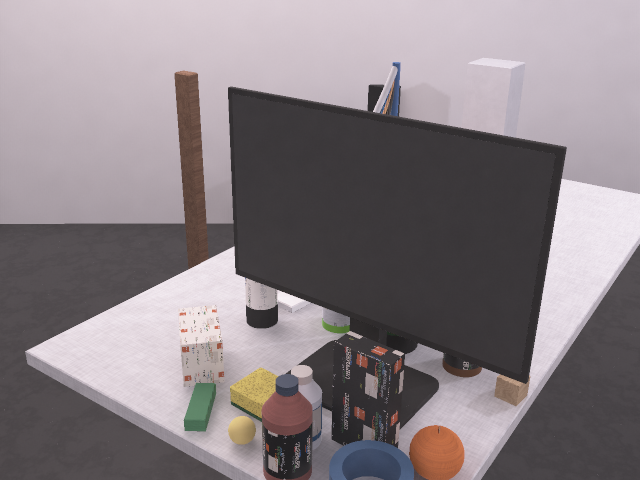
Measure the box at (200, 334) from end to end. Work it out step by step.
True span ~ 13.3 cm
Edges: (198, 307), (204, 382)
Span in pixels = sqrt((204 - 198)**2 + (382 - 307)**2) = 75 px
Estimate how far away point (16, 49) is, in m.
3.273
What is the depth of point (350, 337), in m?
0.946
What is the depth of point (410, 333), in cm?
102.1
